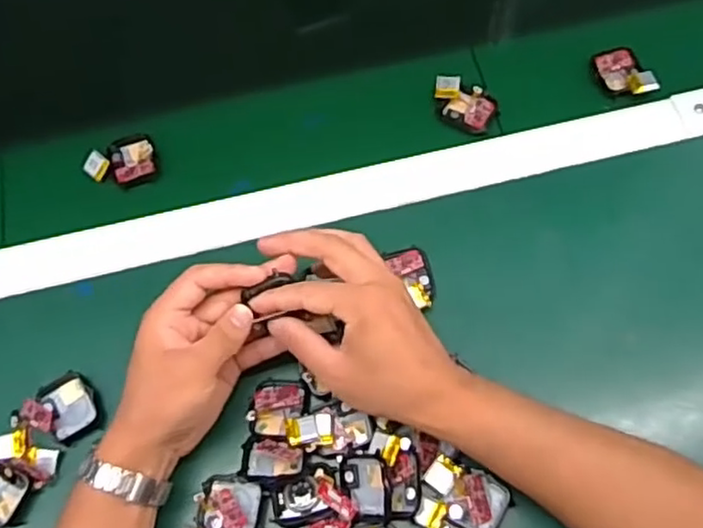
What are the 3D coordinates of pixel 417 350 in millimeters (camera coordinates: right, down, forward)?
(40, 51, 392)

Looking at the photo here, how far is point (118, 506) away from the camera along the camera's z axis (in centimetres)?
40.0

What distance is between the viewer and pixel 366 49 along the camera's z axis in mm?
1275

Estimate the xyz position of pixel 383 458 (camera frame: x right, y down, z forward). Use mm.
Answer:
(21, 125, 422)

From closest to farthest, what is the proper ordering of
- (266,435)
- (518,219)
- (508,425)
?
(508,425) < (266,435) < (518,219)

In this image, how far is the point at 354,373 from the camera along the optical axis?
0.394 m

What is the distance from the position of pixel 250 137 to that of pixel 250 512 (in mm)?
319

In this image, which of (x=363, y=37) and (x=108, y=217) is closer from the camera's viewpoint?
(x=108, y=217)

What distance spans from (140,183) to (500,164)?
294mm

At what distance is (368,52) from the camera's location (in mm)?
1277

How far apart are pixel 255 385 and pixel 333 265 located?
0.115m

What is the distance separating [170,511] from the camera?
0.438 metres

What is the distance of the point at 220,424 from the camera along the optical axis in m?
0.460

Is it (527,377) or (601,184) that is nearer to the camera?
(527,377)

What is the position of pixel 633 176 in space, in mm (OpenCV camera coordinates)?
(227, -70, 532)

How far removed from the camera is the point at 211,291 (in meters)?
0.434

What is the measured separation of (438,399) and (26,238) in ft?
1.189

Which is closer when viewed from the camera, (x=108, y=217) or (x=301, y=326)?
(x=301, y=326)

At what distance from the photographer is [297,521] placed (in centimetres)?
42.9

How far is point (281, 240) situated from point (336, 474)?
158 mm

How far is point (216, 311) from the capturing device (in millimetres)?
436

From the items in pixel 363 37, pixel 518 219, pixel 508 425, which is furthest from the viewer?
pixel 363 37

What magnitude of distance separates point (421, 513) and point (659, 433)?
17.1cm
